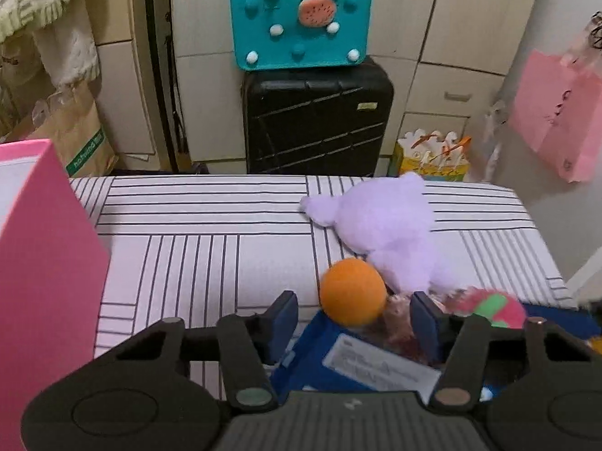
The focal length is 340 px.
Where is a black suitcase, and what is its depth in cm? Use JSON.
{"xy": [318, 116], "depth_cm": 74.6}
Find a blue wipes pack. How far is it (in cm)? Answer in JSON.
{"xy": [329, 348], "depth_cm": 17.8}
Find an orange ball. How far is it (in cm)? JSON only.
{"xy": [353, 291], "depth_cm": 19.0}
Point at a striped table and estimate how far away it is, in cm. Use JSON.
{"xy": [202, 230], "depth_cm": 23.7}
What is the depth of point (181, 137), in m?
0.965
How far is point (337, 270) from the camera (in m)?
0.197
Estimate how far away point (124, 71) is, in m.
0.820
